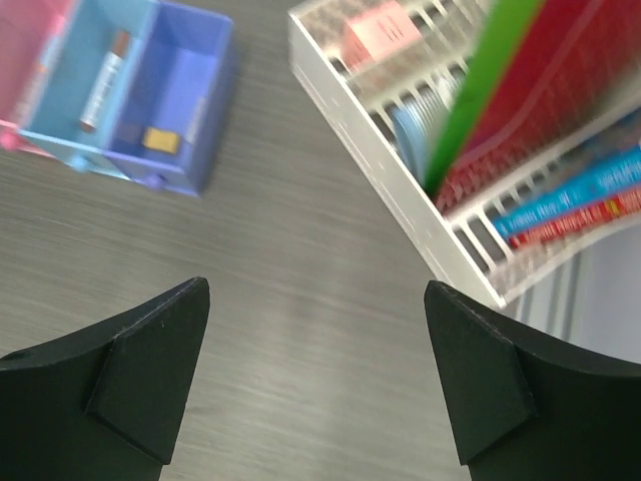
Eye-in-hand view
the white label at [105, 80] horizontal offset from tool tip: Left 23.4 cm
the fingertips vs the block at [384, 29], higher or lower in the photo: Lower
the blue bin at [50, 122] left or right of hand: Left
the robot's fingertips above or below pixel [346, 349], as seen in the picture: Above
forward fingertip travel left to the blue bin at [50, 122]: 24.3 cm
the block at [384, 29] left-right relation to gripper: Right
